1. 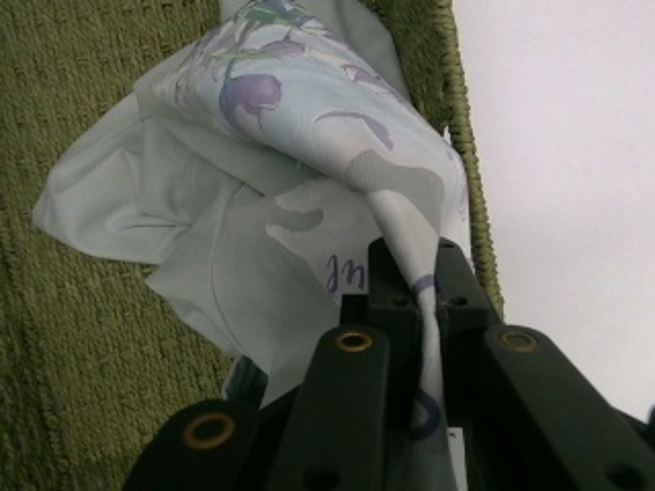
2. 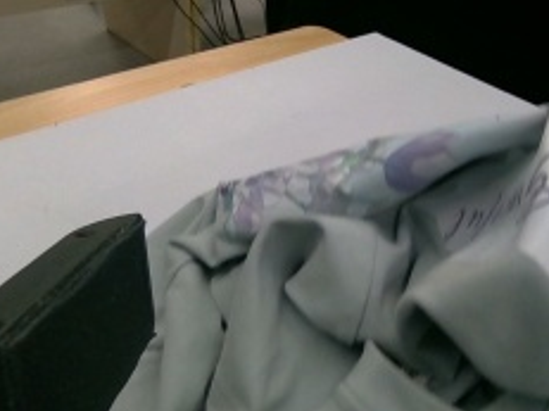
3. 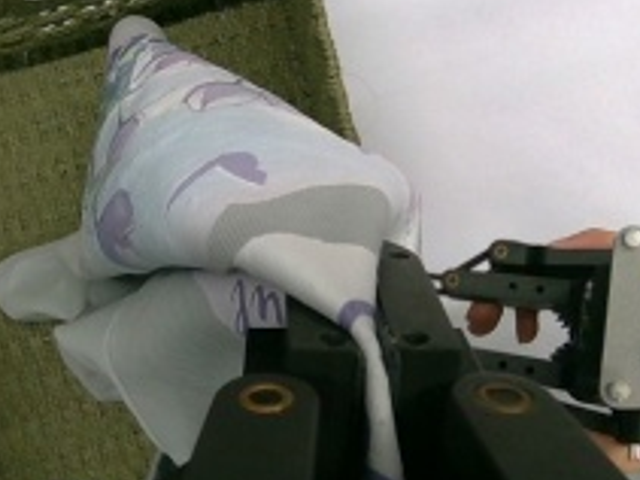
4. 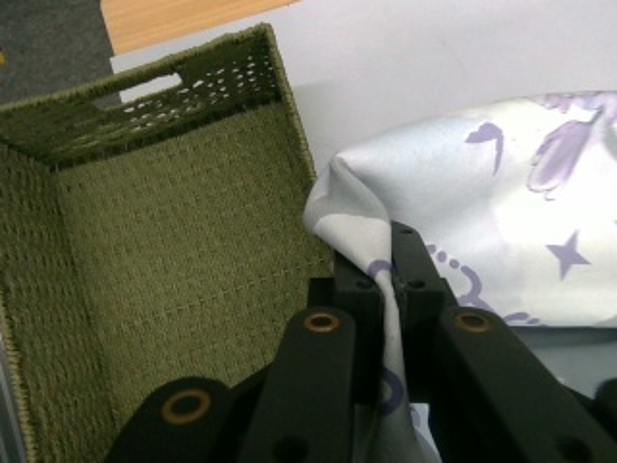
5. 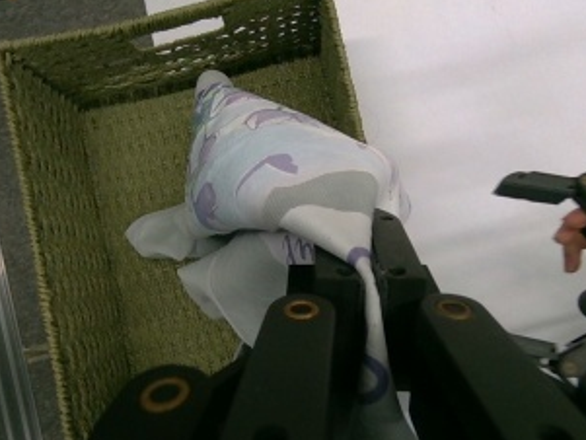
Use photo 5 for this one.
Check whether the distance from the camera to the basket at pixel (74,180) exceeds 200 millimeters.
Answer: yes
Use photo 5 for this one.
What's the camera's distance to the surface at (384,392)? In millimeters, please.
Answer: In camera coordinates, the surface at (384,392) has a depth of 79 millimeters.
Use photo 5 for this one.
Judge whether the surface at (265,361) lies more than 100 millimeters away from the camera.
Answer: no
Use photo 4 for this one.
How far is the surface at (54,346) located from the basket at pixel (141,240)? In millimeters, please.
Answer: distance from the surface at (54,346) to the basket at pixel (141,240) is roughly 122 millimeters
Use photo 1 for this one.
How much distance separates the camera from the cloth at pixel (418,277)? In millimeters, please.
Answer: The cloth at pixel (418,277) appears at a camera distance of 91 millimeters.
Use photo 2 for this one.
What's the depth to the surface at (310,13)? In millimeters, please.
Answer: Relative to the camera, the surface at (310,13) sits at a depth of 1440 millimeters.
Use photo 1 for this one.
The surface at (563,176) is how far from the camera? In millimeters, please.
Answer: From the look of it, the surface at (563,176) is 286 millimeters from the camera.
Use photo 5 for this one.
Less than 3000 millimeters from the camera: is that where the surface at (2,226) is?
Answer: yes
